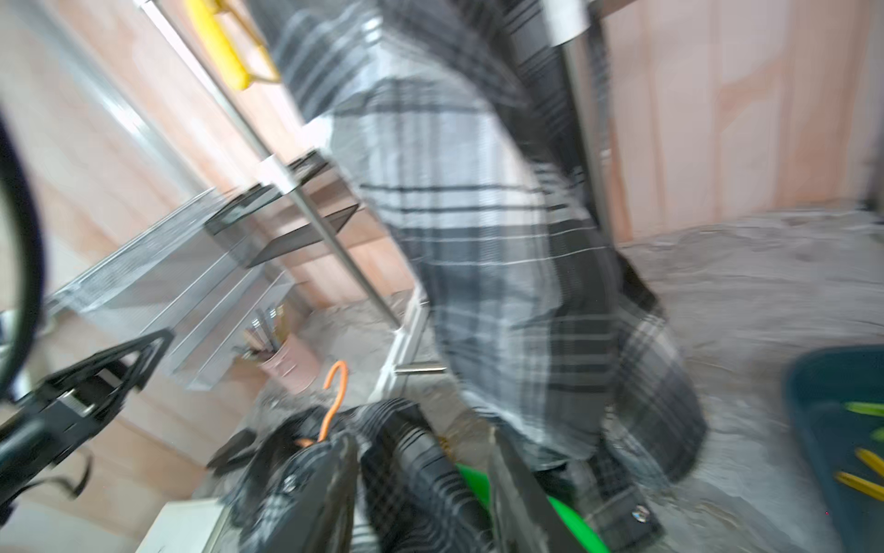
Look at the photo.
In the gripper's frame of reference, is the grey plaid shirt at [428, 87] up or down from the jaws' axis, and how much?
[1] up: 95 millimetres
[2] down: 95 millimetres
1

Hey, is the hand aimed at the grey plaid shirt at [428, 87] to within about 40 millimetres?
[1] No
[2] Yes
1

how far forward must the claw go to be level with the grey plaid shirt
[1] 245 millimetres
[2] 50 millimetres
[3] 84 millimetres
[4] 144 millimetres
3

